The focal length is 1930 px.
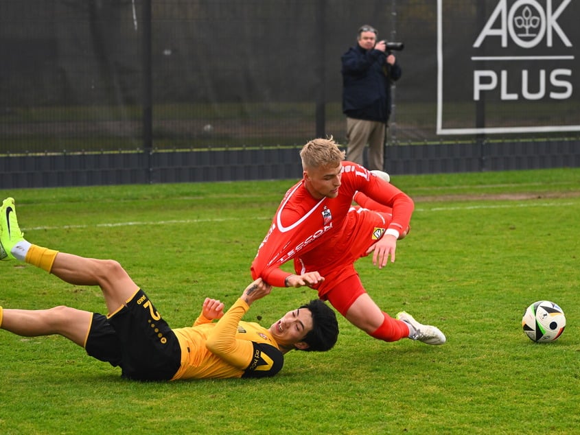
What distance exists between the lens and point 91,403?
10822 mm

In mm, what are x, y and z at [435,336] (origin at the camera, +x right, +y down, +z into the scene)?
(1007, 824, 13381)

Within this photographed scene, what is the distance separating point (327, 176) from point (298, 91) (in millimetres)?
20617

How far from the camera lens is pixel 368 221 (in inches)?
552

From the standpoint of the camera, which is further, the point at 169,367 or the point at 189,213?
the point at 189,213

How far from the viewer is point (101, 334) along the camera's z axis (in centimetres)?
1163

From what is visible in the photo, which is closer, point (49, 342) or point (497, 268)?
point (49, 342)

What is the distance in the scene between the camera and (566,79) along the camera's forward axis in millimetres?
35678

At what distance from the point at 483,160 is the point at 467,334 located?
20.8 metres

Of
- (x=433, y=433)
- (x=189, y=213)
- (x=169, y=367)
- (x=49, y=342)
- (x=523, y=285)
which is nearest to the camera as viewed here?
(x=433, y=433)

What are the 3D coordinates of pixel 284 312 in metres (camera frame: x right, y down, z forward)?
(-0.04, 0.77, 15.59)

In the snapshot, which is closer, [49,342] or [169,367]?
[169,367]

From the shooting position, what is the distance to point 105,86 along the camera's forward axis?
30661mm

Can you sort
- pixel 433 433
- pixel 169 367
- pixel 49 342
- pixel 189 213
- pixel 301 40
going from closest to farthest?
pixel 433 433
pixel 169 367
pixel 49 342
pixel 189 213
pixel 301 40

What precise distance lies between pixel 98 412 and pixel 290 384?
166 centimetres

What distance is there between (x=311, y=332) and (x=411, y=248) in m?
9.17

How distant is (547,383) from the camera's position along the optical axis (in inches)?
454

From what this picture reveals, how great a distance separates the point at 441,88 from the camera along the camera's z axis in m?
34.1

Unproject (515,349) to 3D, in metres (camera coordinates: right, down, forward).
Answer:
(1.54, 0.90, 13.15)

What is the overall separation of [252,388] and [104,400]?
1050 millimetres

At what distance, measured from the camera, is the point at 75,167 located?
30334 millimetres

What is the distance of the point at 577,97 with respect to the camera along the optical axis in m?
35.9

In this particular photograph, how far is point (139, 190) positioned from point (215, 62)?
113 inches
